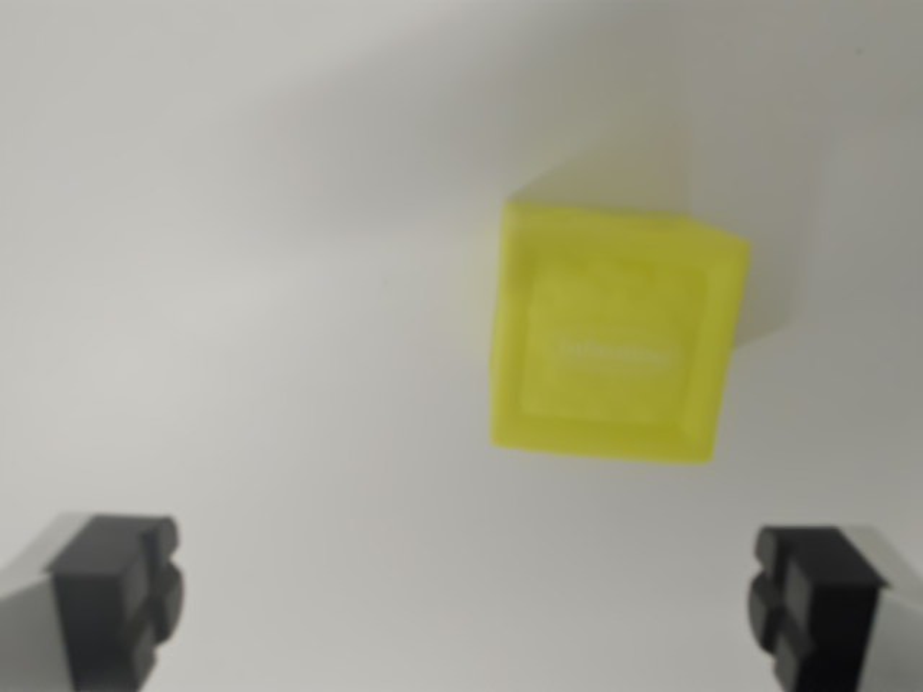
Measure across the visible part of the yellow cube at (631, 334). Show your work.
True span: about 5.3 cm
Edges: (494, 323), (731, 343)
Span in pixels = sqrt((731 - 494)^2 + (343 - 323)^2) = 238 px
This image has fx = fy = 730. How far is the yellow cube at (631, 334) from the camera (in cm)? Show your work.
Distance = focal length * true span / span in pixels = 730 * 5.3 / 238 = 16.3 cm
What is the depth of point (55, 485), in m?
0.237
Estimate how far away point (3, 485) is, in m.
0.237
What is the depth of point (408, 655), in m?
0.256
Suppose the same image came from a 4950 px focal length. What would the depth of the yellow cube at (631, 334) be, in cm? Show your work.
Distance = focal length * true span / span in pixels = 4950 * 5.3 / 238 = 110.2 cm
